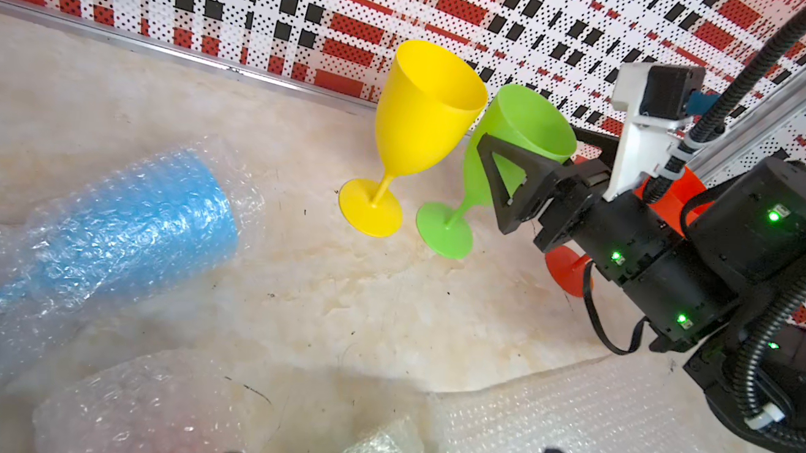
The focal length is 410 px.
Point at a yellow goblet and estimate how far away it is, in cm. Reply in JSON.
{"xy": [438, 116], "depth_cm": 32.0}
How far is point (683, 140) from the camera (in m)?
0.270
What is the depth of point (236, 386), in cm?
30.4
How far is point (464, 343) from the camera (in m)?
0.412
